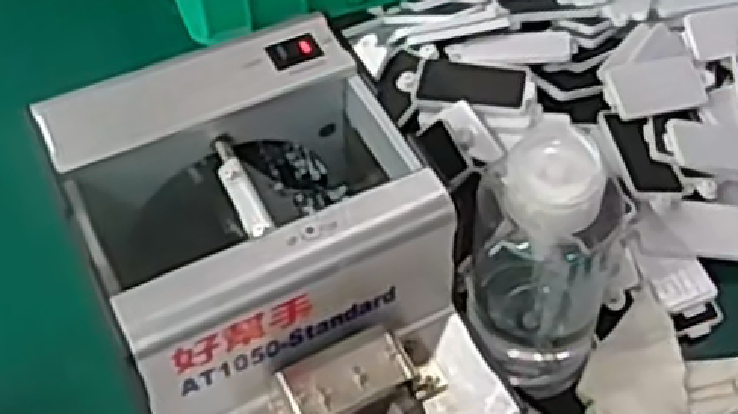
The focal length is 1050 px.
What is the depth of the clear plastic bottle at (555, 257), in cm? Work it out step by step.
Edge pixels: (571, 123), (512, 388)
Real size ≈ 12.2 cm
Apparent size = √((571 - 512)² + (388 - 123)²) = 271 px
Distance = focal length · real size / apparent size = 1050 · 12.2 / 271 = 47.3 cm
